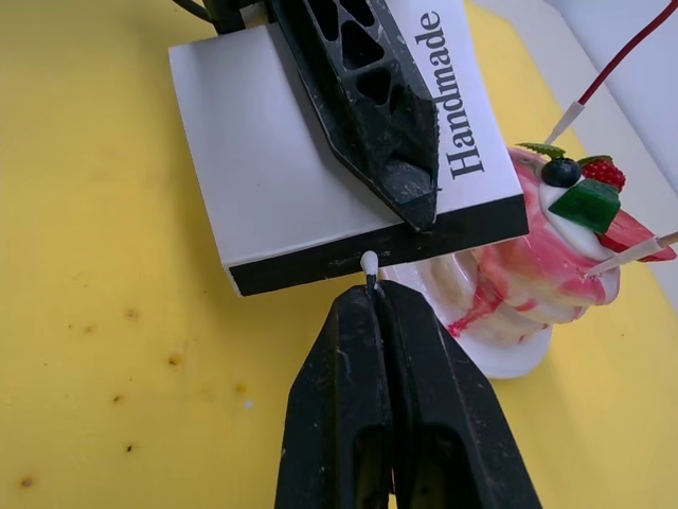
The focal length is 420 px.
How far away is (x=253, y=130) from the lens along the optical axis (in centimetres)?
11.5

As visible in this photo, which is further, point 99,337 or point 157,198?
point 157,198

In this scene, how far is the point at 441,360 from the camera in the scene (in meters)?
0.068

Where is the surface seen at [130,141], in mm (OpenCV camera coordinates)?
(-86, -45, 169)

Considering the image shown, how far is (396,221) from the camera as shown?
11.0 cm

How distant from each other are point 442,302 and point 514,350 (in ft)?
0.156

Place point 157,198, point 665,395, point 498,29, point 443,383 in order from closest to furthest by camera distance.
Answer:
point 443,383
point 157,198
point 665,395
point 498,29

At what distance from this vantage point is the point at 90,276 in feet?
0.451

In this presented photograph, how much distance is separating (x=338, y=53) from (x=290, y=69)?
0.018 m

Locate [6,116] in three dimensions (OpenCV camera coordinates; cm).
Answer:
(-12.1, -4.9, 14.9)

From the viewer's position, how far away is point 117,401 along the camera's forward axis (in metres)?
0.124

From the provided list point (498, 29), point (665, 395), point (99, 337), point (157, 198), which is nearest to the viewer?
point (99, 337)

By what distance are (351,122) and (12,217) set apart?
0.116 m

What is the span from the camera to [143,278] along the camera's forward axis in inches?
5.73

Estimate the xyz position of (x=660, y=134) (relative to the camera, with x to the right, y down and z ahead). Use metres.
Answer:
(0.474, -0.171, 0.597)

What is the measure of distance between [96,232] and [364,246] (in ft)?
0.324

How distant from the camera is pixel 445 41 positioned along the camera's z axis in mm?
117

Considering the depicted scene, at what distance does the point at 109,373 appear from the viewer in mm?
127

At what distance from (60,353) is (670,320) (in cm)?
43.7

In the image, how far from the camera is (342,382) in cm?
6.4

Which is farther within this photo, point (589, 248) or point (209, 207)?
point (589, 248)

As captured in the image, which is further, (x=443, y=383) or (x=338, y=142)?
(x=338, y=142)

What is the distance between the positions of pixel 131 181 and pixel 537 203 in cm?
16.4
